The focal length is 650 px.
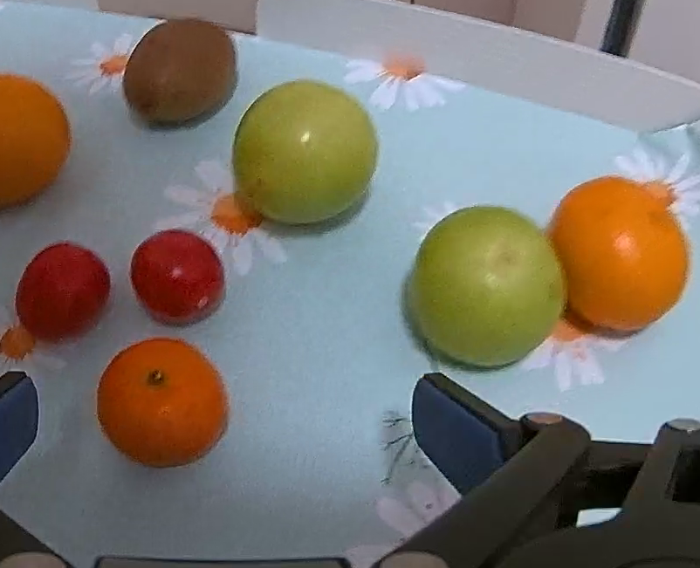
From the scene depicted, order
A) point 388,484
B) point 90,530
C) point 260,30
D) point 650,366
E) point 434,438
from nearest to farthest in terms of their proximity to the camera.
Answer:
1. point 434,438
2. point 90,530
3. point 388,484
4. point 650,366
5. point 260,30

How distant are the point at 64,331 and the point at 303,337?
83 millimetres

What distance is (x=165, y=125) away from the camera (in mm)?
294

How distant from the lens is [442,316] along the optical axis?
0.683 ft

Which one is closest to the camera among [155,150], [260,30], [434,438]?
[434,438]

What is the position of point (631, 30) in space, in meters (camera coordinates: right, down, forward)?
(0.182, -0.150, 0.358)

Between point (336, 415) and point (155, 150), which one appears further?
point (155, 150)

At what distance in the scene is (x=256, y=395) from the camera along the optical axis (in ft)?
0.696

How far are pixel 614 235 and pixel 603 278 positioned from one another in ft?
0.052

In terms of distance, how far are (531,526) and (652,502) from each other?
16mm

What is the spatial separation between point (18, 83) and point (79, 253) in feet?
0.284

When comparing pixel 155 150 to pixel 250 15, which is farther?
pixel 250 15

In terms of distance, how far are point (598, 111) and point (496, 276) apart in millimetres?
175

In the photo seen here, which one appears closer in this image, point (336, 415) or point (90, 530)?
point (90, 530)

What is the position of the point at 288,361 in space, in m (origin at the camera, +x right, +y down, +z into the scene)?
(-0.021, 0.027, 0.222)

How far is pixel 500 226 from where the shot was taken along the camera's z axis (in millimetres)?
205

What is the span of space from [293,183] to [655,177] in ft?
0.629

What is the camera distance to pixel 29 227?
0.246 meters

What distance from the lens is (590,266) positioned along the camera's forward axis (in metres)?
0.221

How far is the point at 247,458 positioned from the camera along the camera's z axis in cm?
19.8

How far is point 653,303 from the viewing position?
0.717 feet

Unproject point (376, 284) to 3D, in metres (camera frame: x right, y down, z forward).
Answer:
(0.010, 0.000, 0.247)

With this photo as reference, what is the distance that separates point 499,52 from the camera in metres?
0.315
